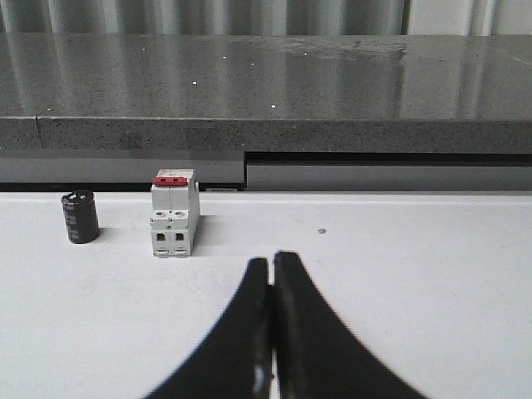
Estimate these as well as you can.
1. Starting at the cylinder located at (80, 216) and applying the offset to the breaker twice, on which side of the breaker do you land, right or left?
right
2. Moving a pointer rightward across the image, is the breaker reached after the cylinder located at (80, 216)?
yes
